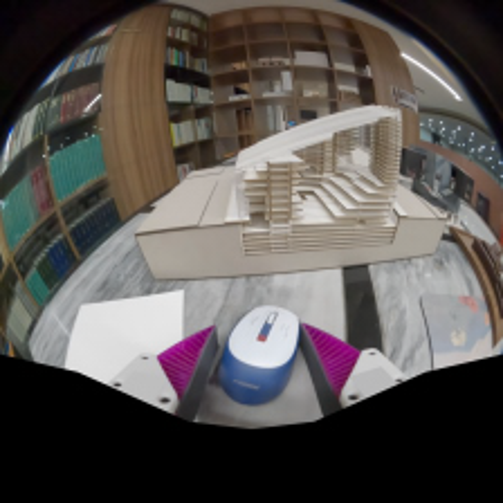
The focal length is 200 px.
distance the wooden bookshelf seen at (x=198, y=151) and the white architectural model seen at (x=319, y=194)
220.2 cm

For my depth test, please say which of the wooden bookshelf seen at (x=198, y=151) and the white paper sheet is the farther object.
The wooden bookshelf

